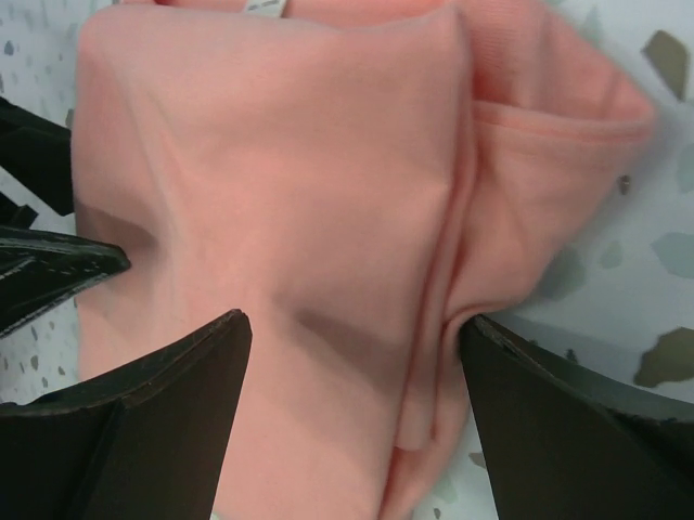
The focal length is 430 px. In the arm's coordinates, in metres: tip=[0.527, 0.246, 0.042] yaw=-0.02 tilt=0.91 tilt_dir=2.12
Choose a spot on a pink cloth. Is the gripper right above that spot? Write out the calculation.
Pink cloth: at (364, 173)
Where the gripper would land: (351, 317)
Offset right in the picture ≈ 0.008 m
Offset up in the picture ≈ 0.048 m
Picture right, in the arm's axes = (cos(yaw), sin(yaw)) = (cos(-0.02), sin(-0.02)) = (1.000, -0.020)
Picture up, in the arm's axes = (-sin(yaw), cos(yaw)) = (0.020, 1.000)
Move = offset right × picture right + offset up × picture up = 0.008 × (1.000, -0.020) + 0.048 × (0.020, 1.000) = (0.009, 0.048) m
Goal = tip + move = (0.527, 0.246) + (0.009, 0.048) = (0.536, 0.294) m
Length of the move = √(0.009² + 0.048²) = 0.049 m
Lined up (within 0.02 m)? 0.049 ≥ 0.02, so no
